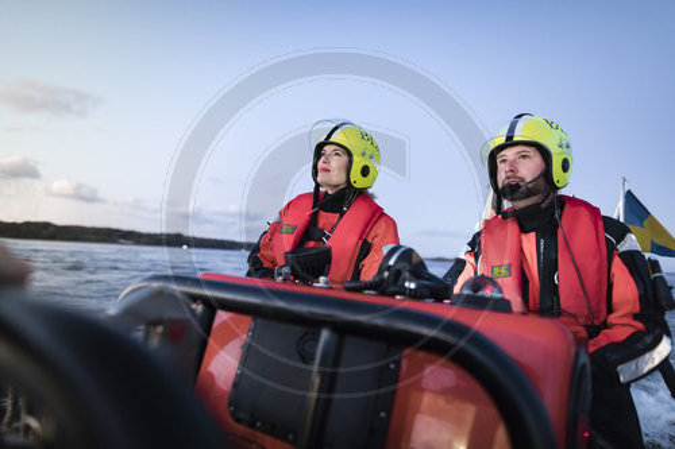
- Hey, which is nearer the camera, the red survival suit seen at (342, 242) or the yellow helmet seen at (539, 140)?
- Of the red survival suit seen at (342, 242) and the yellow helmet seen at (539, 140), the lower depth value goes to the yellow helmet.
- Estimate the orange life jacket seen at (567, 279)'s real width, not how big it looks in the image. (Unit: m)
- The orange life jacket seen at (567, 279) is approximately 0.37m in width.
- What distance separates the orange life jacket seen at (567, 279) from the camera in m?
- The scene depth at the orange life jacket seen at (567, 279) is 1.34m.
- Is the yellow helmet seen at (539, 140)'s width under 0.4m? (Y/N)
- Y
